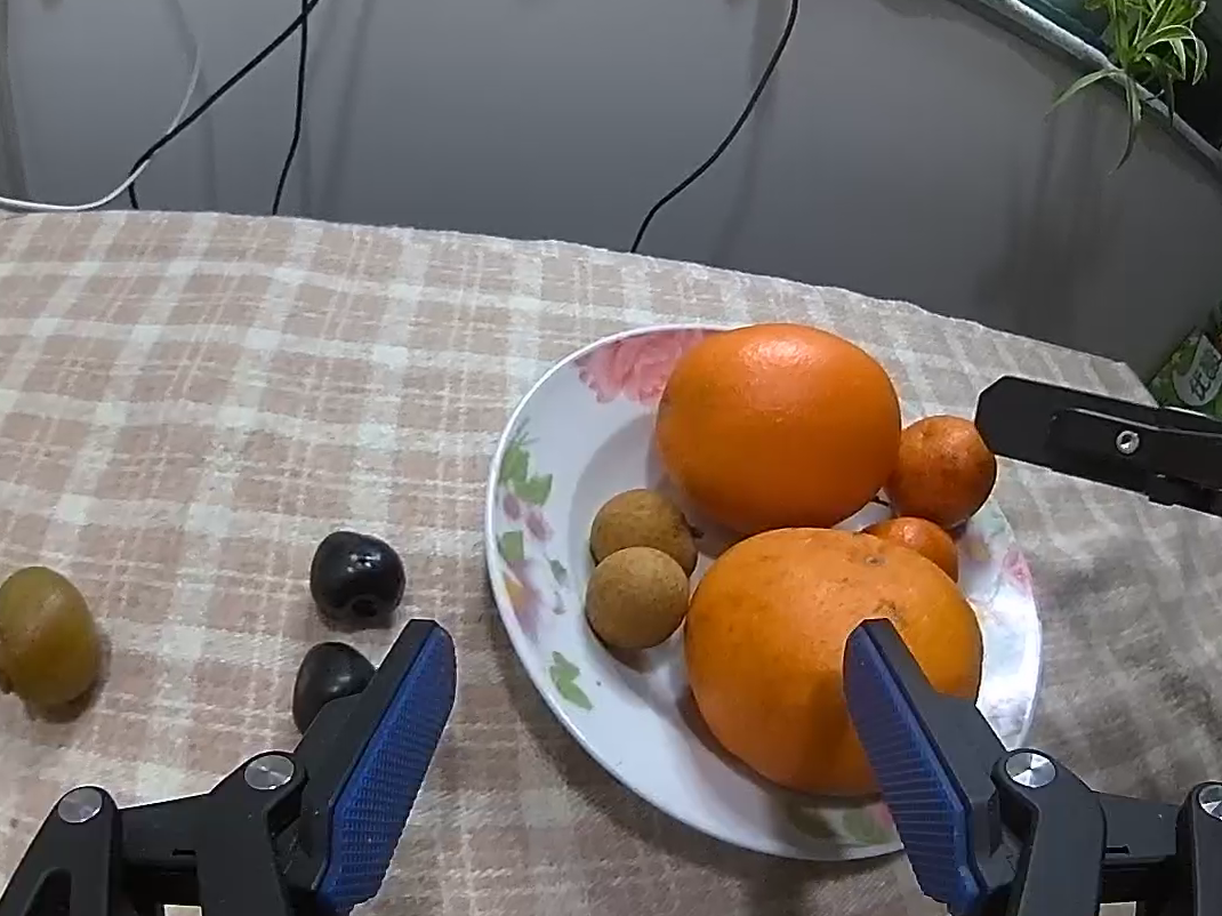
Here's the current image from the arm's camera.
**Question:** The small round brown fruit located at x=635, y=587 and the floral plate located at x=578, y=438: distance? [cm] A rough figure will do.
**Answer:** 6

